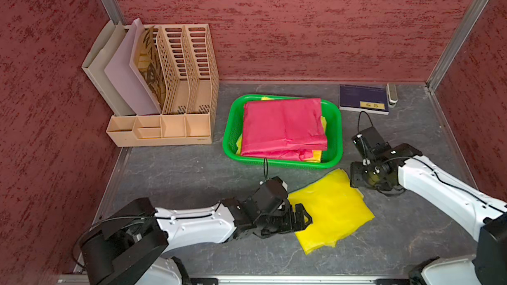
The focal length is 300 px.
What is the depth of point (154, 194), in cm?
93.2
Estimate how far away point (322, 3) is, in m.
0.987
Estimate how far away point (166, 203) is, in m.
0.917
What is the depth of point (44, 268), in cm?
72.8
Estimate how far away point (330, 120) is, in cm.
103.3
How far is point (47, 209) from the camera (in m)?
0.731
